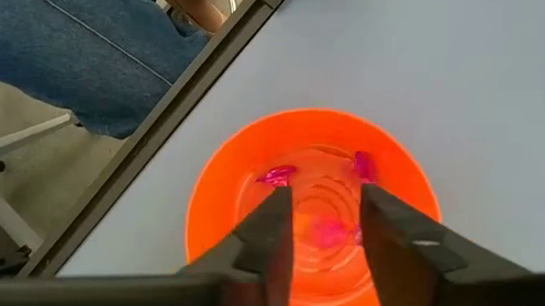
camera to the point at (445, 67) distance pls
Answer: Relative to the camera, the point at (445, 67) sits at a depth of 19.7 cm.
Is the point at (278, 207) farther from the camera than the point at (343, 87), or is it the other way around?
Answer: Between the point at (343, 87) and the point at (278, 207), the one that lies farther from the camera is the point at (343, 87).
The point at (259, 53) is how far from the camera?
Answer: The point at (259, 53) has a depth from the camera of 21.9 cm.
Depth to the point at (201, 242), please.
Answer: Looking through the camera, the point at (201, 242) is about 17.8 cm away.
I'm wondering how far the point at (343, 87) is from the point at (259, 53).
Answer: Measured point to point, the point at (259, 53) and the point at (343, 87) are 5.5 cm apart.
